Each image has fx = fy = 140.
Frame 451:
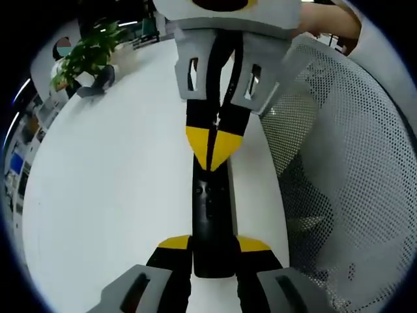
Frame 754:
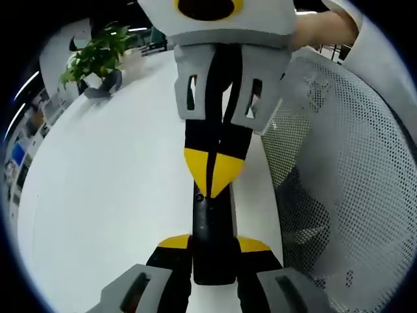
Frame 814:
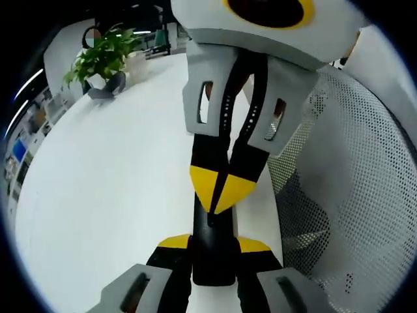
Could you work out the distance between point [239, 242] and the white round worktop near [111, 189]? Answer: About 7.1 inches
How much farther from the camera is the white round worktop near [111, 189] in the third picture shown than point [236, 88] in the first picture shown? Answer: 2.5 inches
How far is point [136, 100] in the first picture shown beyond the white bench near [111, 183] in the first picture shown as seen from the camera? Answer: About 3.8 inches
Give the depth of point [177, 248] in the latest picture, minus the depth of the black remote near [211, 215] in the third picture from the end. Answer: -1.9 inches
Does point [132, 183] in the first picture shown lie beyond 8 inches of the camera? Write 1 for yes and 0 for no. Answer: 0
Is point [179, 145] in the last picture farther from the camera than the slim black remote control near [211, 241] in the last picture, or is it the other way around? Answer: Point [179, 145] in the last picture
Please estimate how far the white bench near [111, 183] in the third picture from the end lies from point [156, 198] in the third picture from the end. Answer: About 3.3 inches
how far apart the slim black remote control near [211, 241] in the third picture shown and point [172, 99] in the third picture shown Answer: About 12.4 inches
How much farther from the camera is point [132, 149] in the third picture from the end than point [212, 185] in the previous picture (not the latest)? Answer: 2.2 inches
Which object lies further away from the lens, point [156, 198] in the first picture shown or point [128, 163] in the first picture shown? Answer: Point [128, 163] in the first picture shown
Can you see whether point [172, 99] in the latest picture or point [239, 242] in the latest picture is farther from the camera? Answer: Point [172, 99] in the latest picture
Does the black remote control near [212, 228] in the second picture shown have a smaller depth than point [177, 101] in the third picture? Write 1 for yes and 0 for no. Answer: 1
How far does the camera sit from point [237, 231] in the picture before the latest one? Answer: About 5.1 inches
